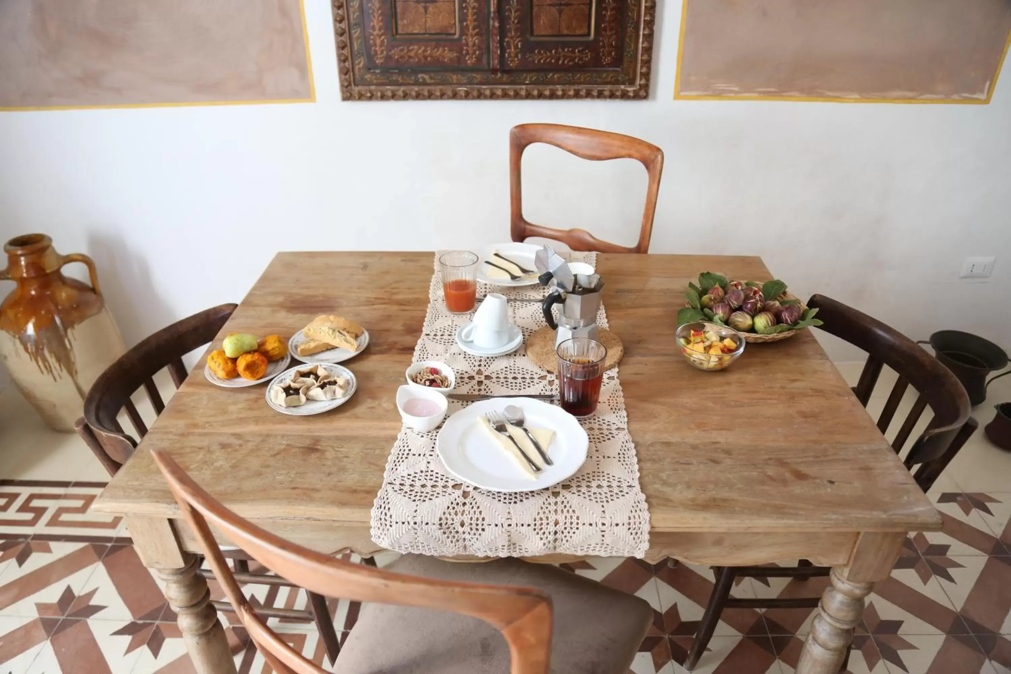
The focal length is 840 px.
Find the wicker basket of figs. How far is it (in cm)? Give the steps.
Position in the image: (747, 307)
Opposite edges: (684, 295), (821, 322)
Size in the image = √((821 - 684)² + (322 - 295)²) = 140 px
Actual size ≈ 28.3 cm
Depth = focal length × actual size / size in the image = 840 × 28.3 / 140 = 169.8 cm
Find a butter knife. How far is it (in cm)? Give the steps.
Position in the image: (489, 397)
Opposite edges: (446, 396), (557, 396)
Size in the image = 557 - 446 = 111 px
Actual size ≈ 20.6 cm
Depth = focal length × actual size / size in the image = 840 × 20.6 / 111 = 155.9 cm
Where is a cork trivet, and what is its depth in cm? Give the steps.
Position in the image: (548, 348)
Opposite edges: (527, 348), (624, 348)
Size in the image = 624 - 527 = 97 px
Actual size ≈ 19.5 cm
Depth = focal length × actual size / size in the image = 840 × 19.5 / 97 = 168.9 cm
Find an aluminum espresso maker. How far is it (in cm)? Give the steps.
Position in the image: (568, 297)
Opposite edges: (546, 246), (590, 338)
Size in the image = √((590 - 546)² + (338 - 246)²) = 102 px
Actual size ≈ 20.0 cm
Depth = focal length × actual size / size in the image = 840 × 20.0 / 102 = 164.7 cm
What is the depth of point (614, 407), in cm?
152.3
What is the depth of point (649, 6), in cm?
233.8
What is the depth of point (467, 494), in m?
1.339
